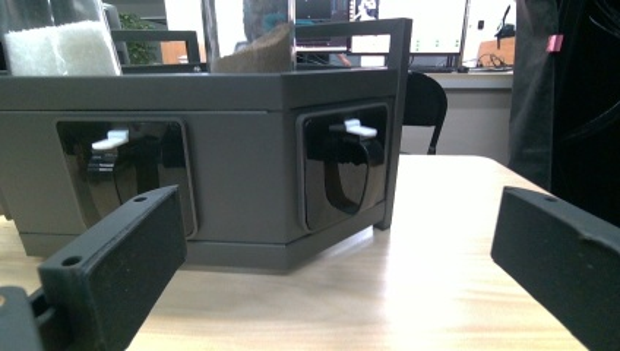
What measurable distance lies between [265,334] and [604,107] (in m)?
1.340

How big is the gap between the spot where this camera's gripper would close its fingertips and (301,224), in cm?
13.3

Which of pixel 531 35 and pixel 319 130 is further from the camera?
pixel 531 35

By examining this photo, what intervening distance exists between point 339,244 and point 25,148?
25.9 cm

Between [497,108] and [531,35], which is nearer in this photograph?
[531,35]

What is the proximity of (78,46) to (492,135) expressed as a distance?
1721mm

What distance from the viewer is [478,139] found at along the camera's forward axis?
5.219 feet

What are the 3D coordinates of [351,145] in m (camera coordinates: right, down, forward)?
(0.032, -0.023, 0.241)

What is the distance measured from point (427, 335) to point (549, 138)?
1.264 m

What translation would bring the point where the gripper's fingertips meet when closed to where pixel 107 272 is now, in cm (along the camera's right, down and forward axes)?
(-4.8, 1.2, -5.2)

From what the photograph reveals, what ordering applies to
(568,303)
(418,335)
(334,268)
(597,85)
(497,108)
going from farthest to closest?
(497,108)
(597,85)
(334,268)
(418,335)
(568,303)

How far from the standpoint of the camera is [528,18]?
1109 millimetres

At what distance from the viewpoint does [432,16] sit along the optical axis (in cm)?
162.6

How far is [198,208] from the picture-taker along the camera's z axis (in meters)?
0.237

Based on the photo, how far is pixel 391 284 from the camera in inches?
9.76

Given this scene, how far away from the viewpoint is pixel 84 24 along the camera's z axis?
242 millimetres

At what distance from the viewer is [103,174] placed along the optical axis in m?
0.225

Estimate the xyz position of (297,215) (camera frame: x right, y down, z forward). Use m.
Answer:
(-0.009, 0.030, 0.238)

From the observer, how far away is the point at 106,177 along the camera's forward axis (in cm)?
22.5

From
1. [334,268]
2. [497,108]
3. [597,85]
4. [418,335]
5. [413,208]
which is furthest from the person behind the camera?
[497,108]

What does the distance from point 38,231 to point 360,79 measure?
28.2 cm

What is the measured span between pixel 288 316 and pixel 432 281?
0.118 meters

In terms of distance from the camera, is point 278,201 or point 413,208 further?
point 413,208

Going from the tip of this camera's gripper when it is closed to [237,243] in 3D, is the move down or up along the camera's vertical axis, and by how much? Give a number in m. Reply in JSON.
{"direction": "down", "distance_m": 0.045}

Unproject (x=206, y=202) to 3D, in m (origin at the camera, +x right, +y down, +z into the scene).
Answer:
(-0.076, 0.020, 0.234)

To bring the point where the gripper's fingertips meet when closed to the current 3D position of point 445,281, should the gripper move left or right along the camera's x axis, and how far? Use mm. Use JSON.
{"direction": "right", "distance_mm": 99}

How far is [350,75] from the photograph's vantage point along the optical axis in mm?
235
